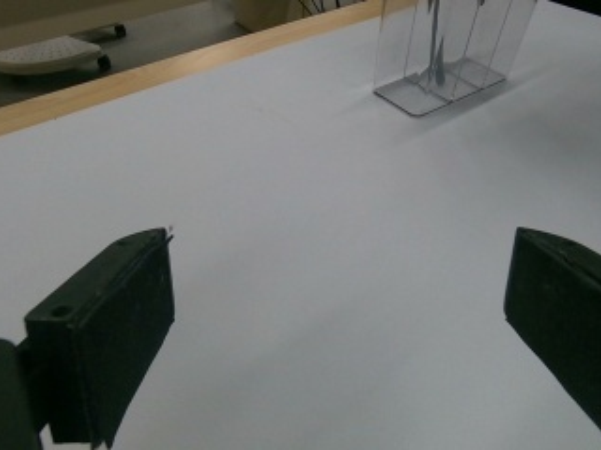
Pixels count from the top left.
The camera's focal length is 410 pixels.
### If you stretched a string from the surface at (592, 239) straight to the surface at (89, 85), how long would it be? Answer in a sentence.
Measured in 3D, the distance from the surface at (592, 239) to the surface at (89, 85) is 476 millimetres.

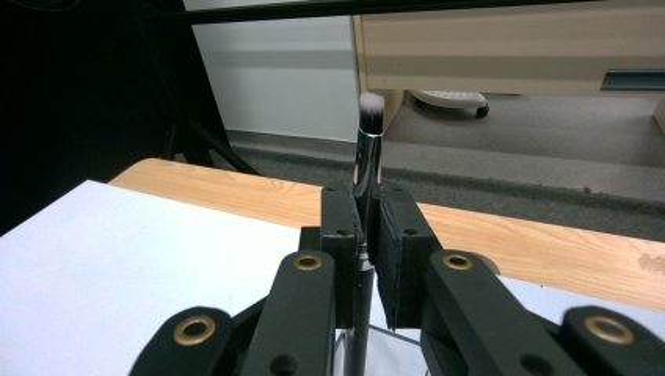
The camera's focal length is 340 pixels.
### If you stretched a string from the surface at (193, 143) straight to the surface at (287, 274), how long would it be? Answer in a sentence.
Measured in 3D, the distance from the surface at (193, 143) to the surface at (287, 274) is 1592 millimetres.

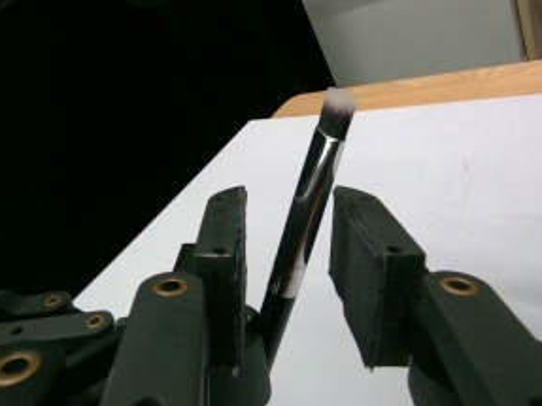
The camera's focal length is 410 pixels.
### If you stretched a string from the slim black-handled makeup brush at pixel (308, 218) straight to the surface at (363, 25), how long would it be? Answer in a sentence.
Measured in 3D, the distance from the slim black-handled makeup brush at pixel (308, 218) to the surface at (363, 25) is 1647 millimetres.

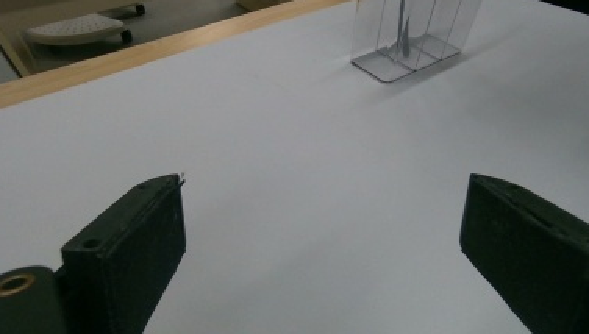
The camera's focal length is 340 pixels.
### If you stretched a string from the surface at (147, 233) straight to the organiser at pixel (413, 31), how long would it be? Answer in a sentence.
Measured in 3D, the distance from the surface at (147, 233) to the organiser at pixel (413, 31) is 319 millimetres.

